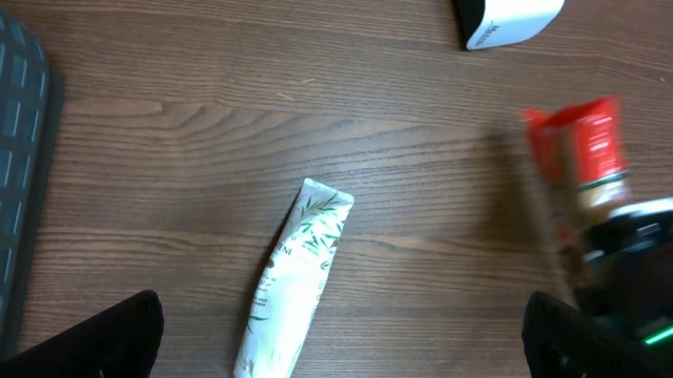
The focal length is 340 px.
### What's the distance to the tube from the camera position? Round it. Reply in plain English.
It's 29 cm away.

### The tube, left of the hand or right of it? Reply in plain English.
For the tube, it's left.

